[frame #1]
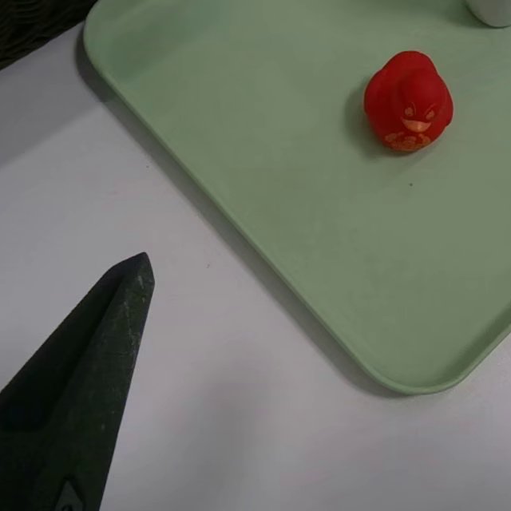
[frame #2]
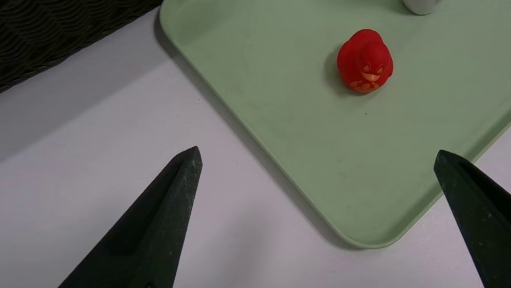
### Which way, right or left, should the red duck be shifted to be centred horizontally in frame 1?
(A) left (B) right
(A) left

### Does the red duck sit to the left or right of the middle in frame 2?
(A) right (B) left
(A) right

